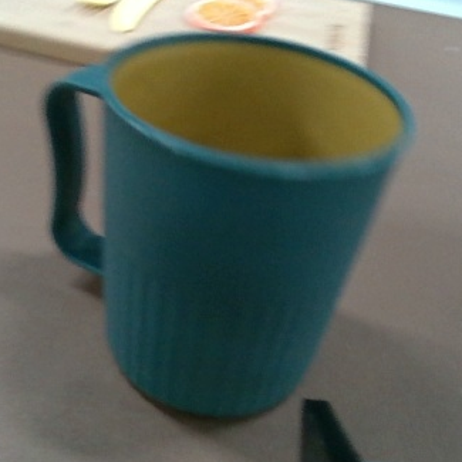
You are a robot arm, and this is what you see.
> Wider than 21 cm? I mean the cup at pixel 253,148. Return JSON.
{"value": false}
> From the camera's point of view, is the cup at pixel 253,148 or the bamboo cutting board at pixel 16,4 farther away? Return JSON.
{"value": "bamboo cutting board"}
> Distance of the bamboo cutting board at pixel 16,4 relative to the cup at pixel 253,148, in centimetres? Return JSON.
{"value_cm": 30.4}
